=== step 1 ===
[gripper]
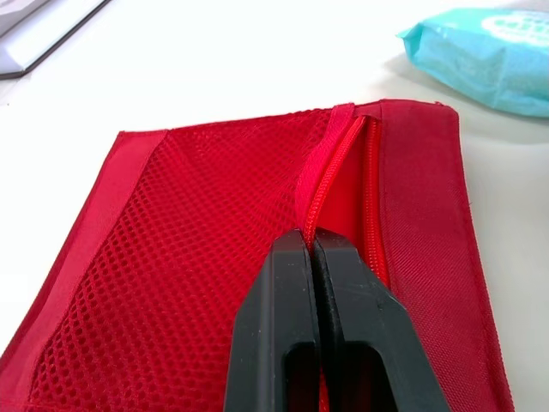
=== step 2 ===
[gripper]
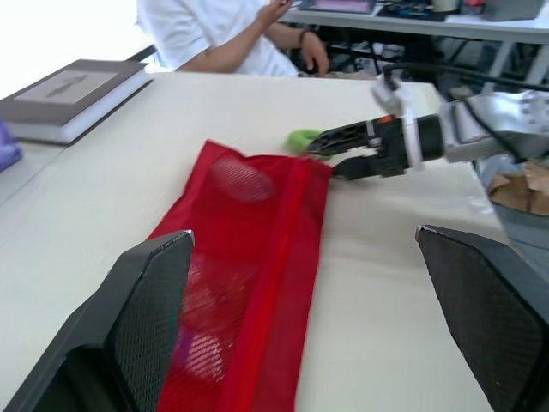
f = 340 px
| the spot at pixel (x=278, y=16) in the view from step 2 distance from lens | 1081 mm |
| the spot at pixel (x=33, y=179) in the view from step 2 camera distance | 435 mm |
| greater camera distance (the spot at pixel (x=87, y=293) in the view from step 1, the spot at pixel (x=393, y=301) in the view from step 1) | The spot at pixel (x=87, y=293) in the view from step 1 |
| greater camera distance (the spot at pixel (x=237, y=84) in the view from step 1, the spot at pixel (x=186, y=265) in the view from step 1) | The spot at pixel (x=237, y=84) in the view from step 1 |
